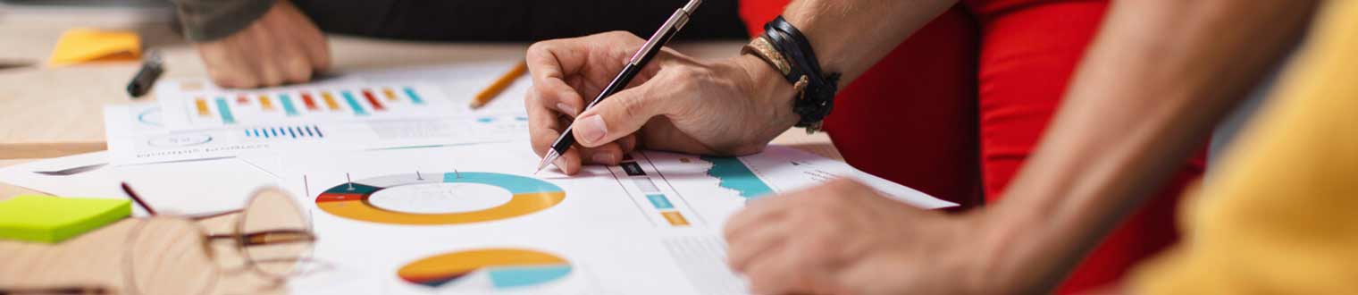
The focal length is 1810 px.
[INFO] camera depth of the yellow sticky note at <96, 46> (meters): 1.52
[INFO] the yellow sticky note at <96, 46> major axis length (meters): 0.07
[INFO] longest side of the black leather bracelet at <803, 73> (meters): 0.07
